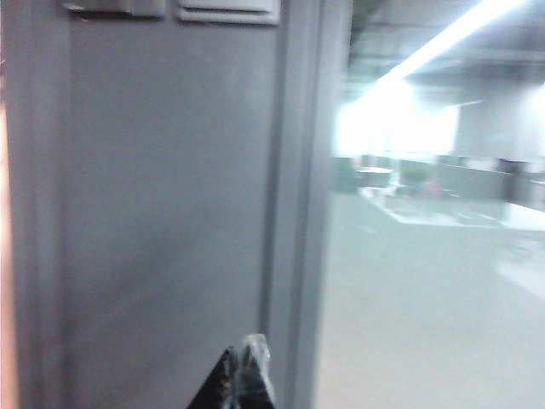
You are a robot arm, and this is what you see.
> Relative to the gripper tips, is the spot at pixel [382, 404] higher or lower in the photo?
In the photo, the spot at pixel [382, 404] appears lower than the gripper tips.
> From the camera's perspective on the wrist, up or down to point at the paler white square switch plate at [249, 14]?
Direction: up.
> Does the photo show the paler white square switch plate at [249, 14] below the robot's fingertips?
No.
